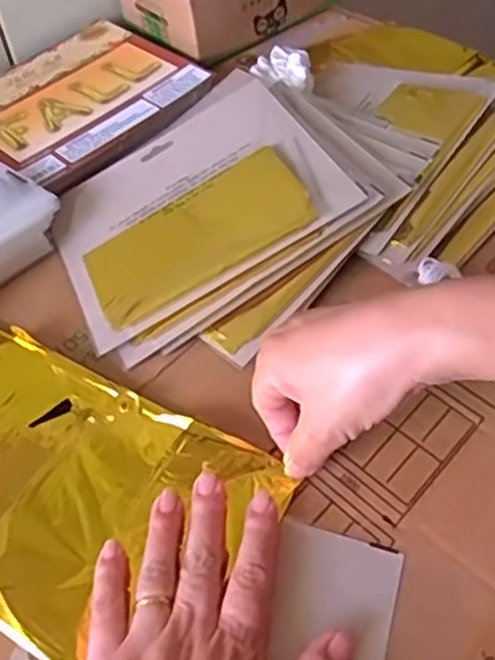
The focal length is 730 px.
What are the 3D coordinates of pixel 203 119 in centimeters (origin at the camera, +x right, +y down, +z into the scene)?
(-3.4, -16.2, 54.6)

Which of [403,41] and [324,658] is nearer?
[324,658]

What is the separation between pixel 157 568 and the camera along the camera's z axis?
0.366 m

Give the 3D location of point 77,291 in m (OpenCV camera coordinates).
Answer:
(-0.115, -0.027, 0.493)

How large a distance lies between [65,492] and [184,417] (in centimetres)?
7.5

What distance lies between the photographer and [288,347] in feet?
1.190

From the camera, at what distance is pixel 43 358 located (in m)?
0.460

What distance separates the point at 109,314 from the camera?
1.541 feet

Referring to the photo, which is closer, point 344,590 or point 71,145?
point 344,590

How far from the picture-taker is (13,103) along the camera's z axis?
0.619m

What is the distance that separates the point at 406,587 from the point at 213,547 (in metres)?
0.096

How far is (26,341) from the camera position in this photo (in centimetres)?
47.0

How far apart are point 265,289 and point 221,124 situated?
0.149 m

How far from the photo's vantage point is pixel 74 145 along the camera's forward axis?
0.573m

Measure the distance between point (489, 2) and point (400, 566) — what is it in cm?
157.2

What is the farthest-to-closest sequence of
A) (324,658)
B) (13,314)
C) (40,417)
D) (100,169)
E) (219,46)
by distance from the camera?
(219,46), (100,169), (13,314), (40,417), (324,658)

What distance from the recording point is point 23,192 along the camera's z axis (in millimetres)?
527

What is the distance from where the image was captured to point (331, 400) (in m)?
0.347

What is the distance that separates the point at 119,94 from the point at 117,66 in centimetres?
4.7

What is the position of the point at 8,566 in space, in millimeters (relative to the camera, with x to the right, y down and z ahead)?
(-119, 117, 377)

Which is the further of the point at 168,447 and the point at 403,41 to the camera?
the point at 403,41

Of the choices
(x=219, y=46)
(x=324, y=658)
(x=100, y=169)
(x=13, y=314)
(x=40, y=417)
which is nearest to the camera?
(x=324, y=658)

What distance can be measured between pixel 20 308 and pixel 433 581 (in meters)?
0.309
